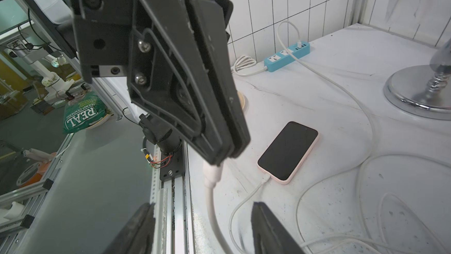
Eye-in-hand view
the phone left/right of gripper - Right
forward distance from the fingertips along the tool axis to the phone - 24 centimeters
